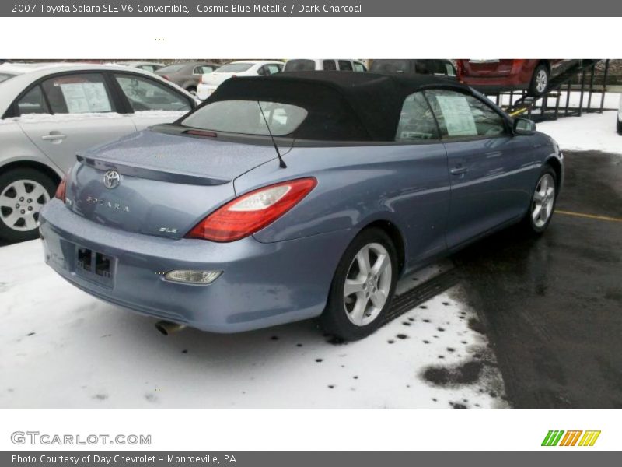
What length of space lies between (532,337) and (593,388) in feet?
1.90

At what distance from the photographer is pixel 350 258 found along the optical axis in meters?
3.15

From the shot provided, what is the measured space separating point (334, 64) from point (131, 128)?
1199cm

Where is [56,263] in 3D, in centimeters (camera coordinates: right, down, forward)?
(-138, 16, 318)

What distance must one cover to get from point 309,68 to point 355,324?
1356cm

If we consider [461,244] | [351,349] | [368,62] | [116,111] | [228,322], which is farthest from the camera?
[368,62]

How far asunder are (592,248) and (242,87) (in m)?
3.33

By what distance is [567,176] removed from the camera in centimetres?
819

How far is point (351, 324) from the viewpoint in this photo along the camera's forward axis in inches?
131

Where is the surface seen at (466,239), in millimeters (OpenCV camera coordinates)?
(1125, 42, 4234)

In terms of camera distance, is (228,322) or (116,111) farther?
(116,111)

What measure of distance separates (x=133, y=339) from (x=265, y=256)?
119 centimetres

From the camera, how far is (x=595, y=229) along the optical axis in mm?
5641

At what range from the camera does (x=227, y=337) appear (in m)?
3.45

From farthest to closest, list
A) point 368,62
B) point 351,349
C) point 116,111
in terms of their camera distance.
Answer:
point 368,62
point 116,111
point 351,349

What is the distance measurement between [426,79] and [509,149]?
1.06 metres

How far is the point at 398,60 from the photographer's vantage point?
16.0 meters

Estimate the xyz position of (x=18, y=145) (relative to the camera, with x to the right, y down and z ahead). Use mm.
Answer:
(-2517, -752, 5043)

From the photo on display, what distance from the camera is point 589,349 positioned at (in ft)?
11.0

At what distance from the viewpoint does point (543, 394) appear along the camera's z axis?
2877mm

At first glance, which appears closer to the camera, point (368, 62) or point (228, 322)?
point (228, 322)

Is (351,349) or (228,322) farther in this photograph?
(351,349)

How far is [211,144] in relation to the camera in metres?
3.17
